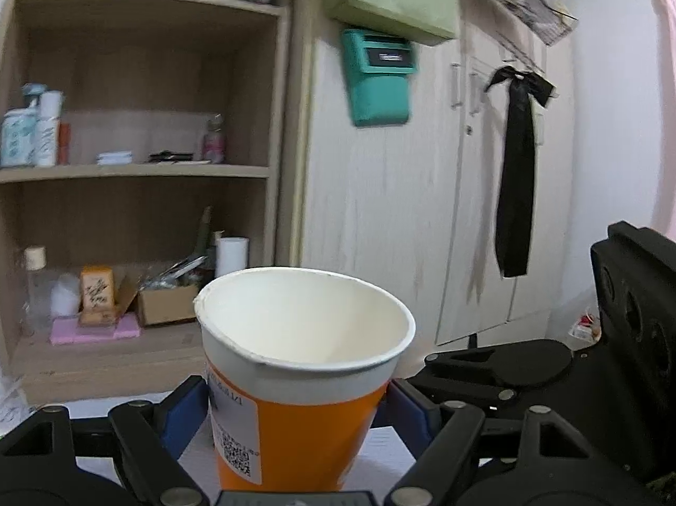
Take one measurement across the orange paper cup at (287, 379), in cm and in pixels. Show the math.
True size ≈ 6.2 cm
Opposite edges: (207, 379), (389, 379)
Size in the image = 389 - 207 = 182 px
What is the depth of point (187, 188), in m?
0.838
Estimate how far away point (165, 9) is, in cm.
51.6
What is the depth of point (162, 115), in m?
0.765
